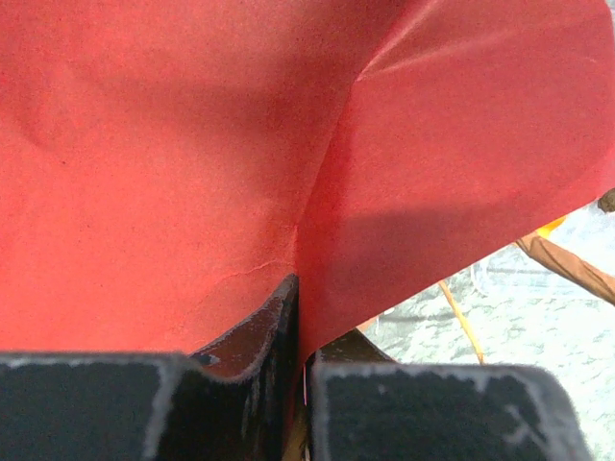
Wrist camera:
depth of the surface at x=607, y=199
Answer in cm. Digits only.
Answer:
35.8
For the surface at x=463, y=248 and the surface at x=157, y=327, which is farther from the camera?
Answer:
surface at x=157, y=327
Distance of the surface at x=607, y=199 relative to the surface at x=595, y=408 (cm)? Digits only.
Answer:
21.1
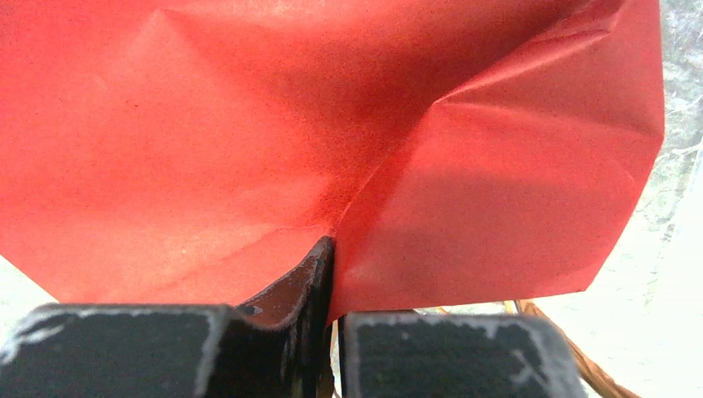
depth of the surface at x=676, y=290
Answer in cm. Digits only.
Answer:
30.5
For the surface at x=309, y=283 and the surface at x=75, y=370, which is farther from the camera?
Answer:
surface at x=309, y=283
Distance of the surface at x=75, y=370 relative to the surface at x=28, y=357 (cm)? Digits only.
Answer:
0.5
